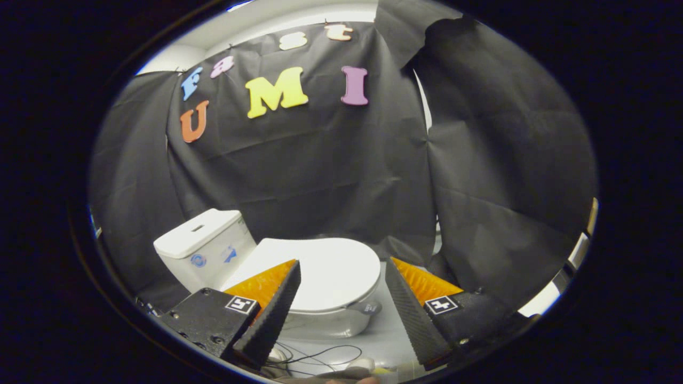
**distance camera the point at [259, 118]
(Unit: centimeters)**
78.9 centimetres

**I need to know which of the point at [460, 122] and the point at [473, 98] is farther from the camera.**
the point at [460, 122]

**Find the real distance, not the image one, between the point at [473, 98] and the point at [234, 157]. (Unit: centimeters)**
120.2 centimetres

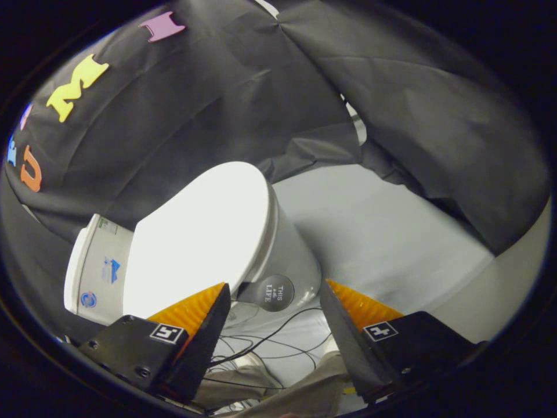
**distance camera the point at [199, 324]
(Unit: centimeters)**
8.1 centimetres

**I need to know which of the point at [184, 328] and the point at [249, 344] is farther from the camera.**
the point at [249, 344]

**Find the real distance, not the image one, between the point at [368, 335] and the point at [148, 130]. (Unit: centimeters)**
86.0 centimetres

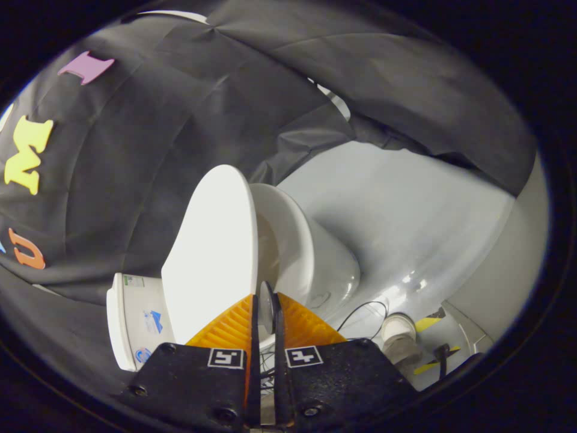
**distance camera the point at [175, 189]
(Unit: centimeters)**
68.4 centimetres

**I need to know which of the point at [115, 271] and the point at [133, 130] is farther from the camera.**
the point at [115, 271]

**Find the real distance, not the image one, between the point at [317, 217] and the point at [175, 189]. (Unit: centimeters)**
57.5 centimetres

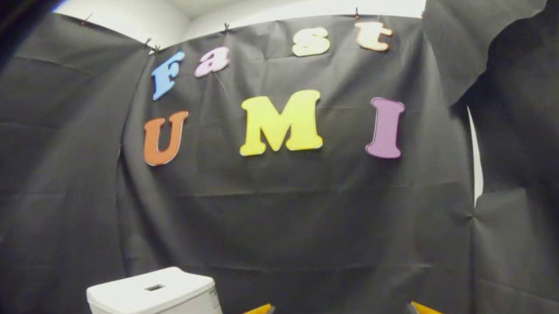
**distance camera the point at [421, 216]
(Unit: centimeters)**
85.0 centimetres

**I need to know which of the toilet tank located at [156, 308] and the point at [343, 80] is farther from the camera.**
the point at [343, 80]

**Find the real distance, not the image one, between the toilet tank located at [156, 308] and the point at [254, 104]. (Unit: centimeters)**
102.8 centimetres

